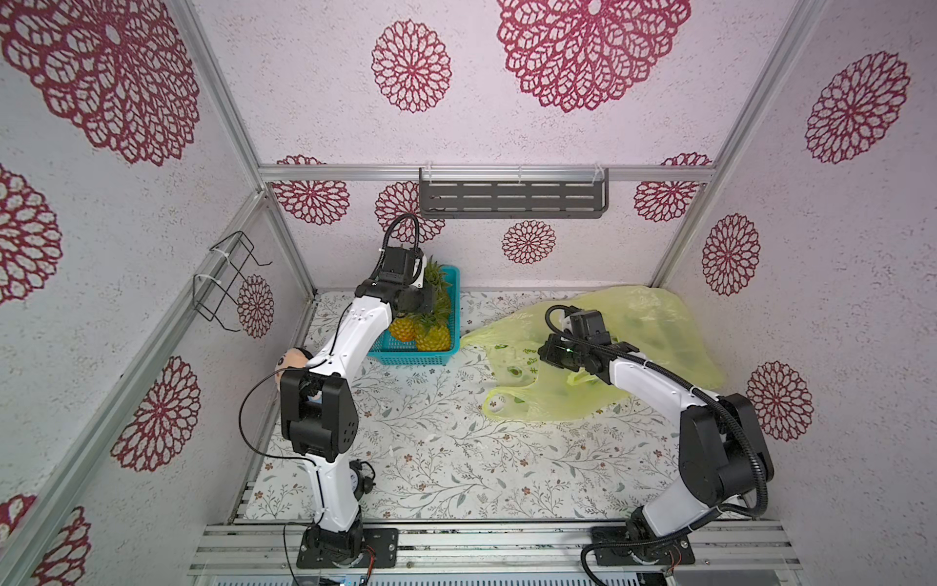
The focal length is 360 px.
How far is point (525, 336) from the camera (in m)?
1.012
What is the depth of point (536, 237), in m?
1.138
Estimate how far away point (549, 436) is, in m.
0.915
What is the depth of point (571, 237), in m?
1.133
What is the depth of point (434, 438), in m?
0.913
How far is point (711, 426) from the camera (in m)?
0.463
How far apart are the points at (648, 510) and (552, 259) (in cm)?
78.1
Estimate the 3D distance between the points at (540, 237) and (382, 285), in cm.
64.3
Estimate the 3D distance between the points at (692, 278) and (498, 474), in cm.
81.7
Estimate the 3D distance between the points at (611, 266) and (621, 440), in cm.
58.9
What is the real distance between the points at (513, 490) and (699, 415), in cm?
48.7
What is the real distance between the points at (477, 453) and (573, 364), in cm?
32.1
